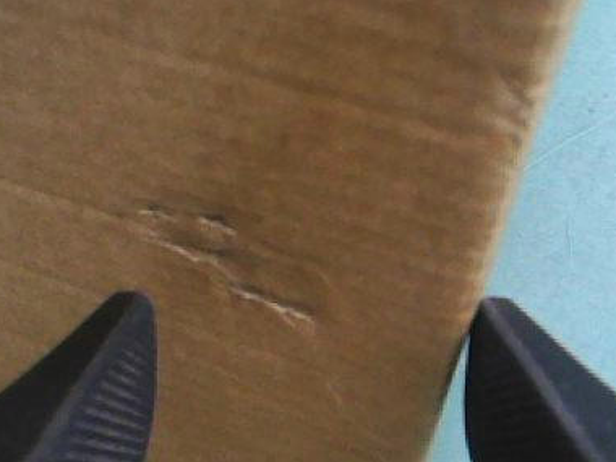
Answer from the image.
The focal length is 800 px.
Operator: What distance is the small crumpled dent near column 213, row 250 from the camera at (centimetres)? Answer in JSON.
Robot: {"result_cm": 12.4}
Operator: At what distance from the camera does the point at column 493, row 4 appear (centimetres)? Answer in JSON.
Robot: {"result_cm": 8.0}
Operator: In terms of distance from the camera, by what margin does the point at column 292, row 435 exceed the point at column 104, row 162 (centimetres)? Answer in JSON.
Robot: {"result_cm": 3.3}
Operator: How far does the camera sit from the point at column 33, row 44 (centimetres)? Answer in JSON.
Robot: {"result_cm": 10.9}
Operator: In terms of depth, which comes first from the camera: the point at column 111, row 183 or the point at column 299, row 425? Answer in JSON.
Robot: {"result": "point at column 111, row 183"}
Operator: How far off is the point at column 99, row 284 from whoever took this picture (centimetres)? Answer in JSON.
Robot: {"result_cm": 14.2}
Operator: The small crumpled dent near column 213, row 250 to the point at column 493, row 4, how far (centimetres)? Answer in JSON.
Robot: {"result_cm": 6.1}
